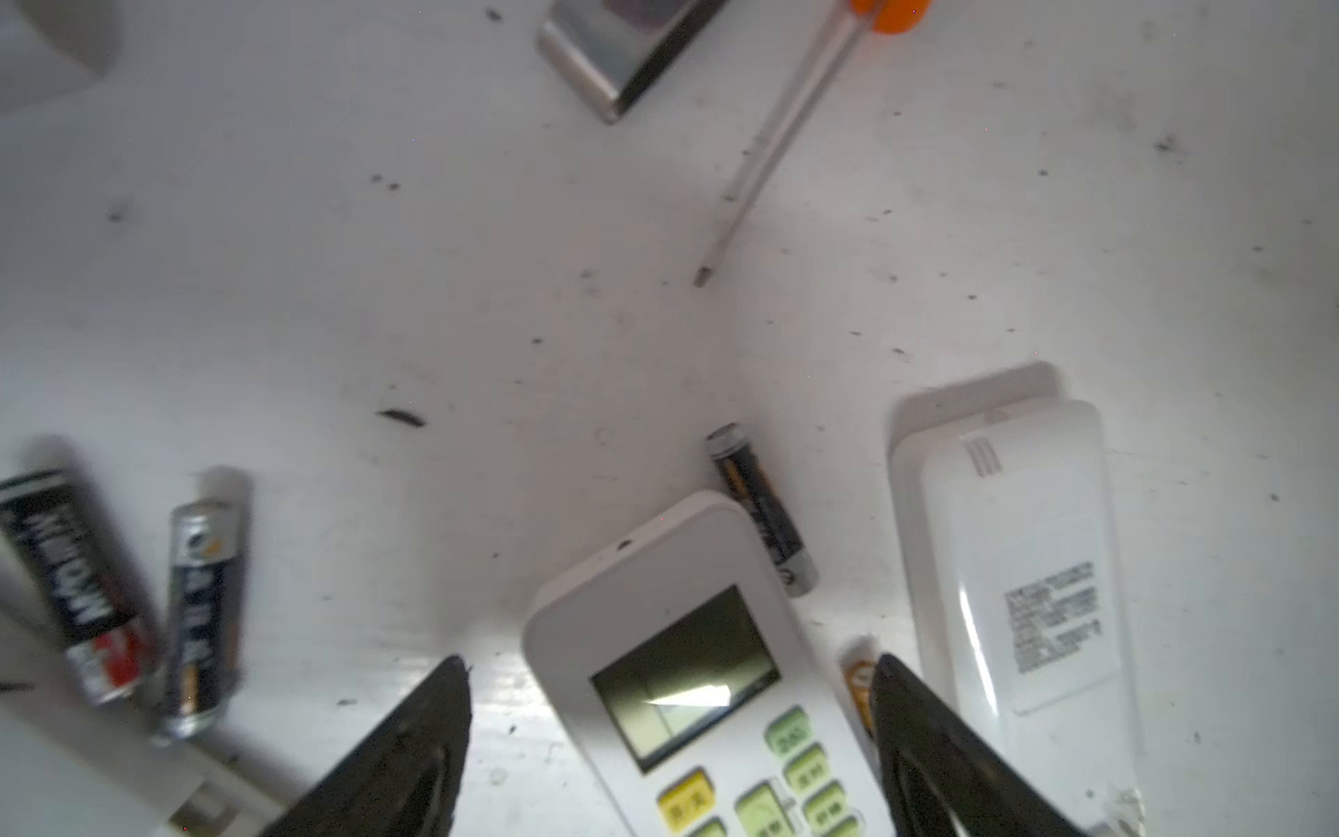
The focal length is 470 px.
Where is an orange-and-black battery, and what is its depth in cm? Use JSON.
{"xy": [206, 524], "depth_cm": 9.1}
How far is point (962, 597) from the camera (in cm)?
11.4
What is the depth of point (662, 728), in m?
0.101
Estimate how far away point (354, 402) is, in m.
0.101
